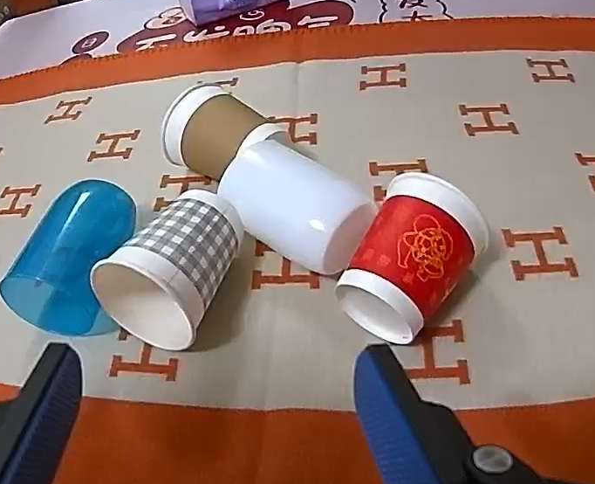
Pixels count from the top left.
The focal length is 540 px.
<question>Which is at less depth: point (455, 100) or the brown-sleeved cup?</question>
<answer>The brown-sleeved cup.</answer>
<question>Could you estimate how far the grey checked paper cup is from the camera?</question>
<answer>About 28.7 cm.</answer>
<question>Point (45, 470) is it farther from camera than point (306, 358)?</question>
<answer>No.</answer>
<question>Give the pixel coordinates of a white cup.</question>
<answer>(295, 206)</answer>
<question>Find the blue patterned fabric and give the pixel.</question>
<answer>Not found.</answer>
